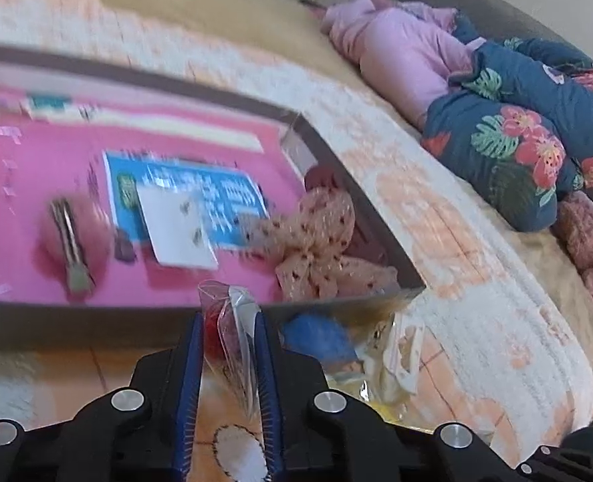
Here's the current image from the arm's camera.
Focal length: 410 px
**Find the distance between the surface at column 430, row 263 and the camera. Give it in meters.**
It's about 0.405 meters away.

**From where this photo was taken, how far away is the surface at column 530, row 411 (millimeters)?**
Its depth is about 316 millimeters.

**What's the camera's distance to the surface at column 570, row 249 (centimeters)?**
The depth is 95.8 centimeters.

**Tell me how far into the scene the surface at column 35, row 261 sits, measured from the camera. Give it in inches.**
6.8 inches or so.

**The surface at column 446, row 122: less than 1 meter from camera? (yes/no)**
yes

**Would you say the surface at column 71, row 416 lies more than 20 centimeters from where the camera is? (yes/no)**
no

